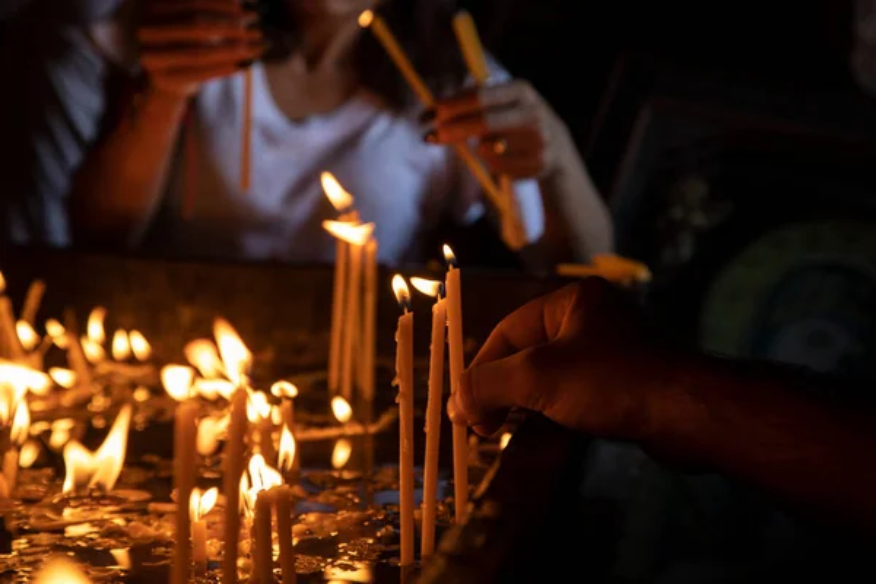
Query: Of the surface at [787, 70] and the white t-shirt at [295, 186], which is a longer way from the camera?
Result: surface at [787, 70]
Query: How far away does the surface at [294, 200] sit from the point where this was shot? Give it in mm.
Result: 1944
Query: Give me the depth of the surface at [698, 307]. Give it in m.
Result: 2.516
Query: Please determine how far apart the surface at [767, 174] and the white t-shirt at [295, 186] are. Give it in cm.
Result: 86.5
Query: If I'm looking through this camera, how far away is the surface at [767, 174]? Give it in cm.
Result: 246.7
